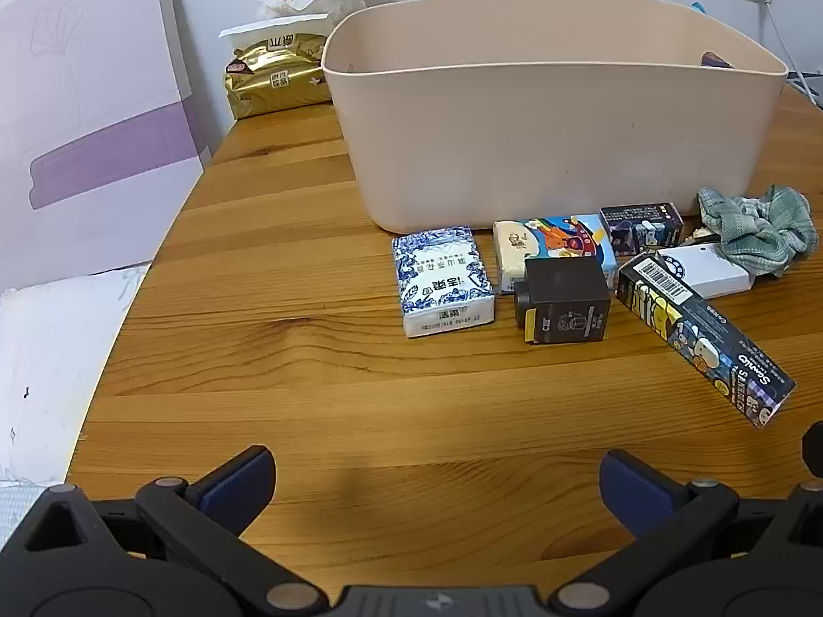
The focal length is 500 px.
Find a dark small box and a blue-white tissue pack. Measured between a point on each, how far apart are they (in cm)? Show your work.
Dark small box: at (562, 297), depth ≈ 23.2 cm
Blue-white tissue pack: at (444, 285), depth ≈ 25.6 cm
Gap across the image ≈ 5.7 cm
Depth gap = 25.6 - 23.2 = 2.4 cm
Distance = √(gap across the image² + depth gap²) = √(5.7² + 2.4²) = 6.2 cm
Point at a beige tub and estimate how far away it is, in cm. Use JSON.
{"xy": [480, 111], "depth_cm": 23.6}
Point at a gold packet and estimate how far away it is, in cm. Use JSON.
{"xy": [274, 75], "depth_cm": 47.0}
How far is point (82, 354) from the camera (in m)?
0.662
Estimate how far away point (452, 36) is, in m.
0.370
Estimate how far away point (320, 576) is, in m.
0.185
